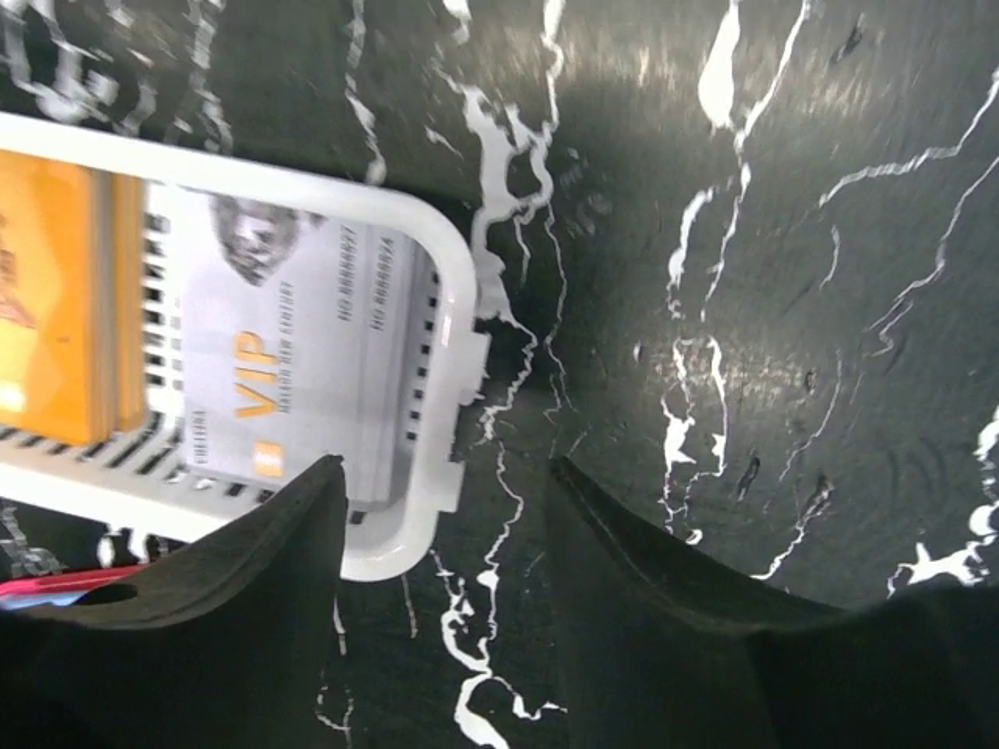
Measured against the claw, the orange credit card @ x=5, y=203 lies left.
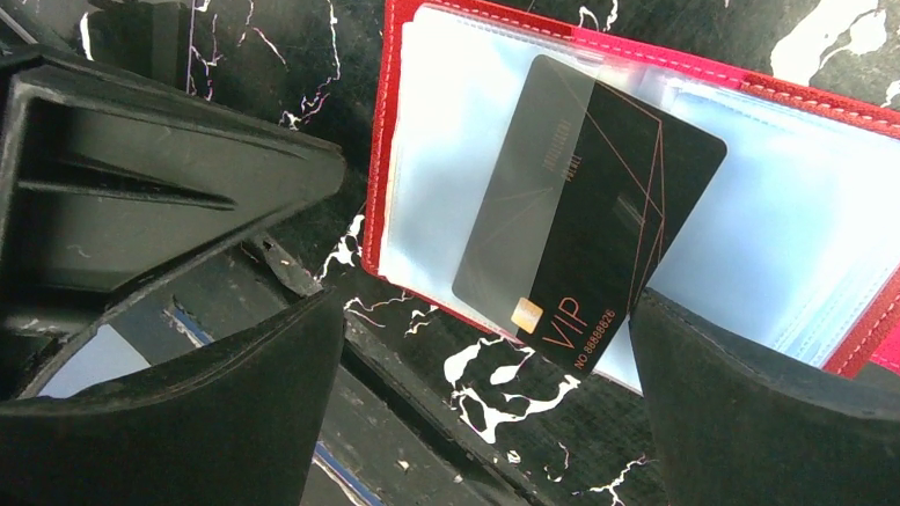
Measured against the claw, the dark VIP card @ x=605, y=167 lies right.
